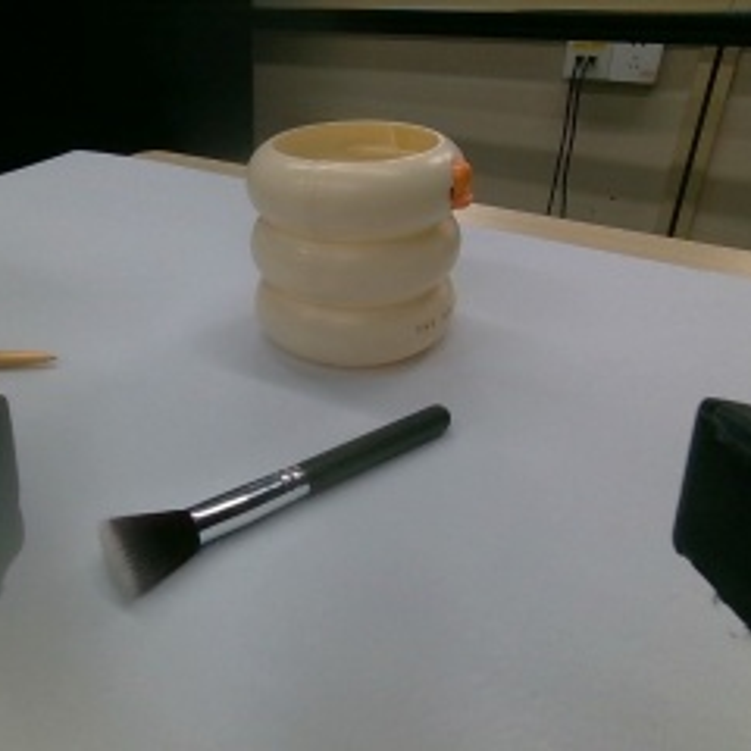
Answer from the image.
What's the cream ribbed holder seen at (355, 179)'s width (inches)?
About 3.8 in
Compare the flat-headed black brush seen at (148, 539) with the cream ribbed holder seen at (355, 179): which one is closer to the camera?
The flat-headed black brush
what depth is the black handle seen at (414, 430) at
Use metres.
About 0.274 m
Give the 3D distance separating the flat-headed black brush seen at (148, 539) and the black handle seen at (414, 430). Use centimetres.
About 11.5 cm
